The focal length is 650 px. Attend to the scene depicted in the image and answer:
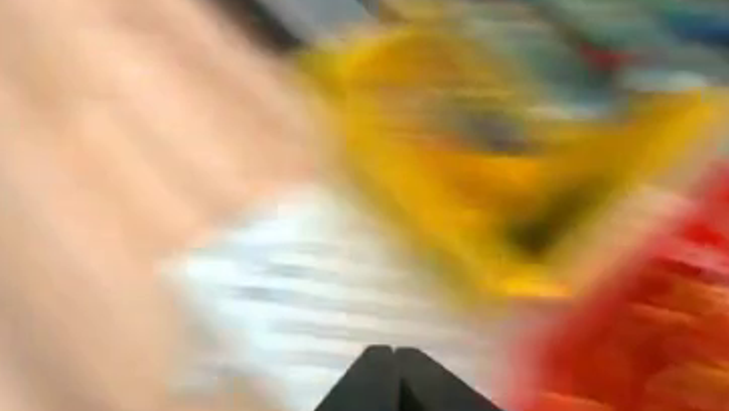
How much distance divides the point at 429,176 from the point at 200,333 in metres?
0.20

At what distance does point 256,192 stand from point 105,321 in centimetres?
12.7

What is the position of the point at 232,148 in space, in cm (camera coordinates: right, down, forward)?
(-9.0, -3.8, 44.3)

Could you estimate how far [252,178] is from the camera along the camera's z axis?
0.43 metres

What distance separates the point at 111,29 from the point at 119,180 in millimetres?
133

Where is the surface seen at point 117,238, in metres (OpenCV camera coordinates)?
(-0.148, 0.020, 0.384)

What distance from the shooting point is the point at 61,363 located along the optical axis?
33.5 centimetres

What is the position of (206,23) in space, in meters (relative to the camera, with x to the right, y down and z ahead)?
(-0.120, -0.137, 0.501)

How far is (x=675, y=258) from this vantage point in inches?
11.42

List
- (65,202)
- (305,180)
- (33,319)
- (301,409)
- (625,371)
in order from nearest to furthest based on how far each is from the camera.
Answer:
(301,409) < (625,371) < (33,319) < (65,202) < (305,180)

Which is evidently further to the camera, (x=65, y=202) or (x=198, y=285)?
(x=65, y=202)

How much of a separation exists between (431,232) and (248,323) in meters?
0.07

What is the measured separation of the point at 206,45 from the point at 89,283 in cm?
20.8

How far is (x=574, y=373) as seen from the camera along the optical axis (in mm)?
251

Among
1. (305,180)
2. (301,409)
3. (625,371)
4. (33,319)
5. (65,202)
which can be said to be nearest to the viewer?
(301,409)

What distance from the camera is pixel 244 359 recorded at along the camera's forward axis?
223 millimetres

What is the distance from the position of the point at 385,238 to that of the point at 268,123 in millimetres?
228

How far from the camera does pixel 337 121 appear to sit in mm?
230

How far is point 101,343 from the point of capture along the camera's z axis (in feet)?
1.14

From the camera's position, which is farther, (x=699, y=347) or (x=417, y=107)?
(x=699, y=347)

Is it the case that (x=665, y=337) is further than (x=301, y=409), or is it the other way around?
(x=665, y=337)

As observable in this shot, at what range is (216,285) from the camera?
235mm

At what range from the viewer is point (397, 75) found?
0.738 ft
